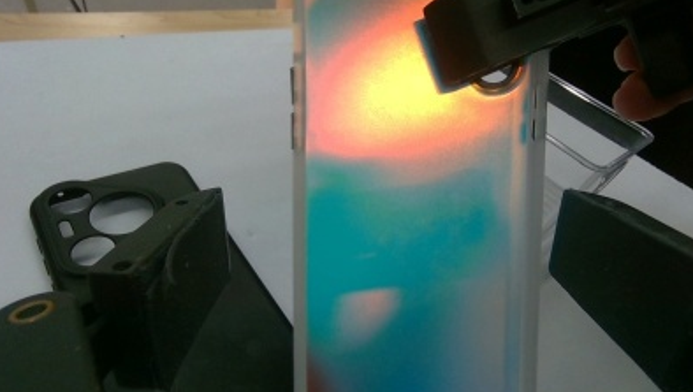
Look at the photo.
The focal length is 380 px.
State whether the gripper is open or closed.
Open
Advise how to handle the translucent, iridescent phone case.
Grip it gently by its side edges so that it doesn't bend or get scratched.
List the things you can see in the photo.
Phone cases, a clear plastic item, dark gripper parts, fingers
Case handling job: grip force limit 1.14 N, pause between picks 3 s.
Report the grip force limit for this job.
1.14 N
The case located at column 417, row 255 — depth (mm)? Digits only.
114
